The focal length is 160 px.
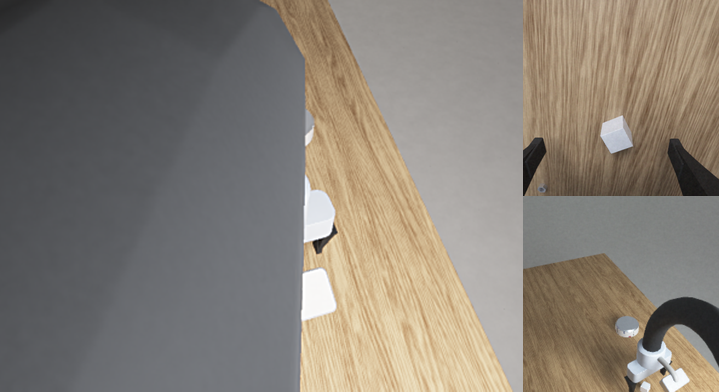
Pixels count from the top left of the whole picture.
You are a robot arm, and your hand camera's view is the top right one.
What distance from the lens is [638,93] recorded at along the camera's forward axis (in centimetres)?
14.3

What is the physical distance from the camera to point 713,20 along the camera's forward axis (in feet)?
0.397

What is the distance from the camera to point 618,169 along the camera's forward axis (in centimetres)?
18.1

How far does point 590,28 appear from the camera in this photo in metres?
0.121

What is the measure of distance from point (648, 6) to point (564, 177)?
19.9cm

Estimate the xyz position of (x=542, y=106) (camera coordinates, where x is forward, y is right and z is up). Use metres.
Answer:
(0.147, -0.076, -0.008)

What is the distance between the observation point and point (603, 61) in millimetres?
131

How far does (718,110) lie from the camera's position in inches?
5.95

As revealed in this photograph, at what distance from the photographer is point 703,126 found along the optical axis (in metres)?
0.158

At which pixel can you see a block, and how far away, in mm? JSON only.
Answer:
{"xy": [616, 134], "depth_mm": 135}

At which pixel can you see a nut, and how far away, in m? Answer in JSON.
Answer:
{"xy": [542, 188], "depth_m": 0.191}

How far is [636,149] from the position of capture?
0.555 ft

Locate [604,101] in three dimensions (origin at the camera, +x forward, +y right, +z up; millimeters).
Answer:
(146, -16, -3)

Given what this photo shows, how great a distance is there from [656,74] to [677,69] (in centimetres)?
1.8

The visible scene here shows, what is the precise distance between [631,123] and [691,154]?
76 millimetres
